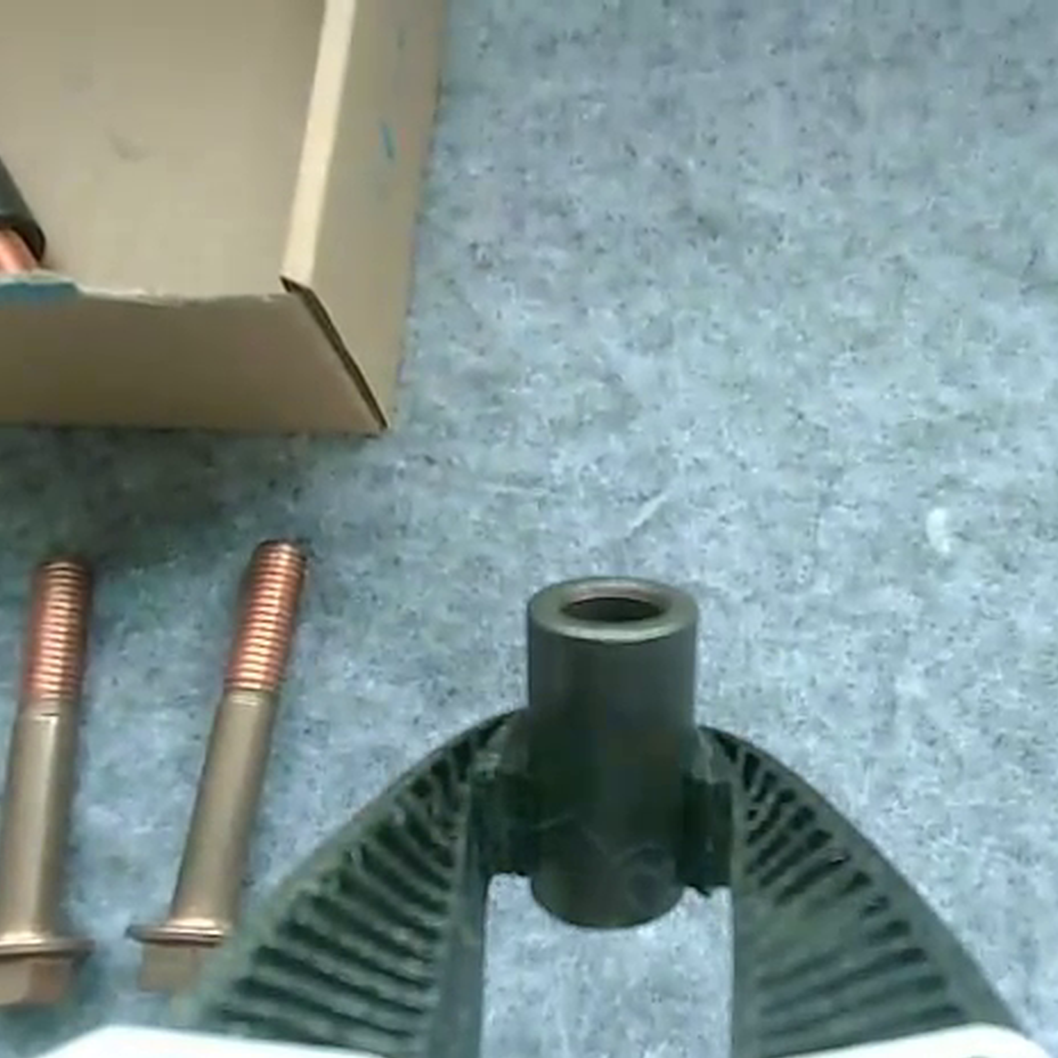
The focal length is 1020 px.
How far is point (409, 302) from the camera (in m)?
0.210
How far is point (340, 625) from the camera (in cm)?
18.9
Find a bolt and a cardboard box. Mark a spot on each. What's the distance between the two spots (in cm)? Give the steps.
Bolt: at (194, 929), depth ≈ 16.1 cm
Cardboard box: at (215, 158), depth ≈ 21.8 cm
Offset across the image ≈ 14.4 cm
Depth offset = 21.8 - 16.1 = 5.7 cm
Total distance = √(offset across the image² + depth offset²) = √(14.4² + 5.7²) = 15.5 cm
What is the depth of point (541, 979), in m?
0.170
